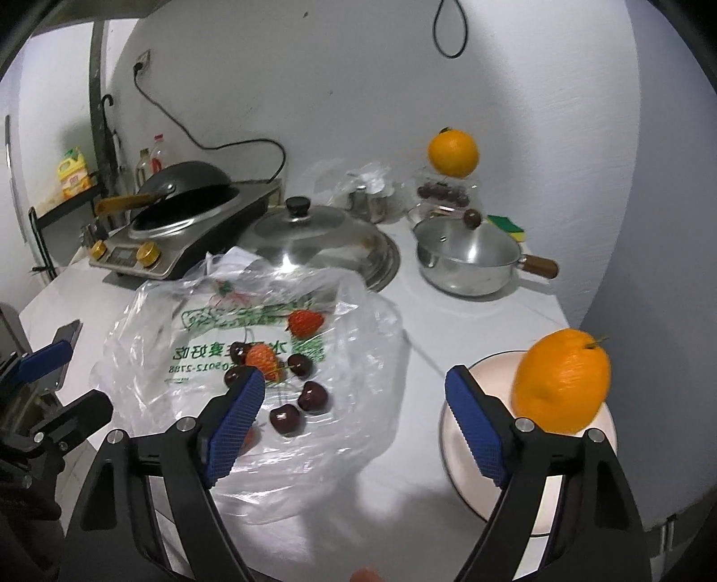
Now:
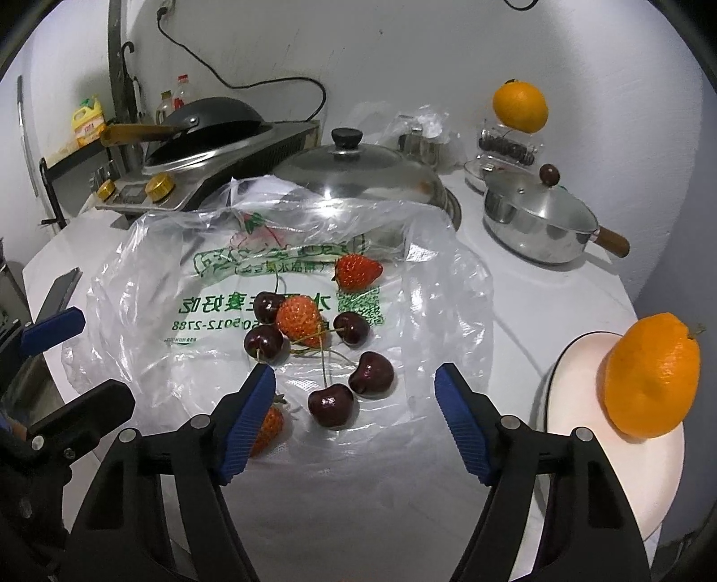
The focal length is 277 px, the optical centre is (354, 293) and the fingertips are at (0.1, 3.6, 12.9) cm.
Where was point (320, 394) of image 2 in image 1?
[276, 411]
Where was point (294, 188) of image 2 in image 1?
[254, 259]
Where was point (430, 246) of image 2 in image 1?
[353, 301]
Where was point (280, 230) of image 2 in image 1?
[245, 294]
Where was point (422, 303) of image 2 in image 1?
[345, 344]
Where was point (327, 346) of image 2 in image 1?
[283, 379]
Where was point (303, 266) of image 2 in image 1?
[266, 320]
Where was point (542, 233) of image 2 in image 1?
[463, 273]
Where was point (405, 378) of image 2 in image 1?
[336, 398]
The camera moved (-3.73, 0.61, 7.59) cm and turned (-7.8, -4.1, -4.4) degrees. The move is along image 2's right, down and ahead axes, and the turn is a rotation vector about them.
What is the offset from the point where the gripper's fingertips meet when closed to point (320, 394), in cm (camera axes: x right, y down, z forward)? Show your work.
Match in image 1: (276, 411)
Lens distortion: too large to triangulate
Depth by eye: about 15.5 cm
Right of the camera: about -2.0 cm
Down from the camera: about 6.0 cm
Offset = (right, down, depth) - fingertips = (-2.0, 6.0, 15.5) - (0.1, 3.6, 12.9) = (-2.1, 2.4, 2.6) cm
Would closing now pinch that exact spot? no
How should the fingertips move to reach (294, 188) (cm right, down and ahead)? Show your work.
Match in image 1: (254, 259)
Lens distortion: too large to triangulate
Depth by eye: about 24.5 cm
Right of the camera: about -5.7 cm
Down from the camera: about -10.0 cm
Offset = (right, down, depth) - fingertips = (-5.7, -10.0, 24.5) - (0.1, 3.6, 12.9) = (-5.8, -13.6, 11.6) cm
Would closing now pinch that exact spot? no
